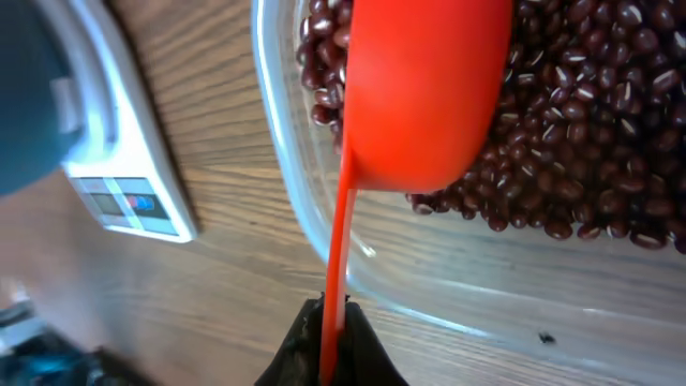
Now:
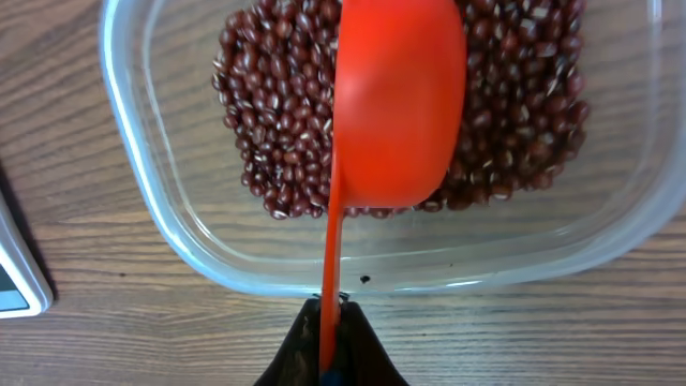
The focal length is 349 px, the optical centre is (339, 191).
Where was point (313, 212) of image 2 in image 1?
[465, 213]
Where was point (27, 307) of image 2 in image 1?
[177, 234]
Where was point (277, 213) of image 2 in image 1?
[420, 207]
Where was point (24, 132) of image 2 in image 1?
[176, 81]
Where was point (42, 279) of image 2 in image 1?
[189, 213]
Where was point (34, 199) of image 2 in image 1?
[184, 144]
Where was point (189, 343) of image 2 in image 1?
[306, 295]
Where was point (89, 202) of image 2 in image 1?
[227, 152]
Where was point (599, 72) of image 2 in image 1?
out of view
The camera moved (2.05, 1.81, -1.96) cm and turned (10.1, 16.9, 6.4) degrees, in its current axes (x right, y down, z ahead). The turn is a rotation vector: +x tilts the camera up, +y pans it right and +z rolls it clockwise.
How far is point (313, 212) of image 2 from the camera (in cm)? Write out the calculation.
Match in image 1: (465, 213)
Lens distortion: small
Without the rotation = (465, 213) rotated by (-10.1, -16.9, -6.4) degrees = (363, 265)
Parallax in y = 265 - 212 = 53 px
Pixels from centre = 265 - 191 = 74 px
Depth = (focal length * move down - pixels from centre * move ahead) / parallax = (349 * 1.81 - 74 * (-1.96)) / 53 = (631.69 - (-145.04)) / 53 = 776.73 / 53 = 14.7 cm
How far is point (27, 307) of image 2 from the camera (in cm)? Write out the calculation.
Match in image 1: (177, 234)
Lens distortion: small
Without the rotation = (177, 234) rotated by (-10.1, -16.9, -6.4) degrees = (26, 346)
Parallax in y = 346 - 307 = 39 px
Pixels from centre = 346 - 191 = 155 px
Depth = (focal length * move down - pixels from centre * move ahead) / parallax = (349 * 1.81 - 155 * (-1.96)) / 39 = (631.69 - (-303.8)) / 39 = 935.49 / 39 = 24.0 cm
